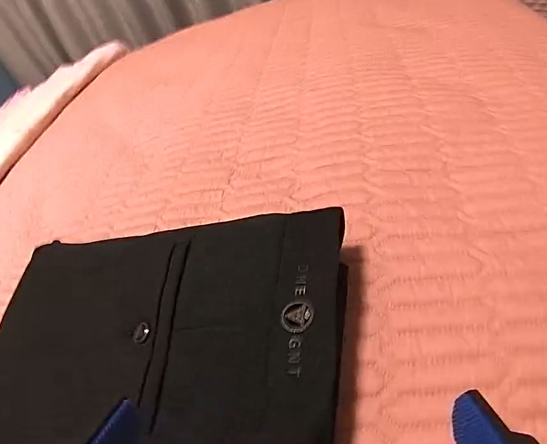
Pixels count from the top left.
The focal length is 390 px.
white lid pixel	No white lid visible
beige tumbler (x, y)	No beige tumbler in view
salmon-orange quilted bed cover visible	Yes
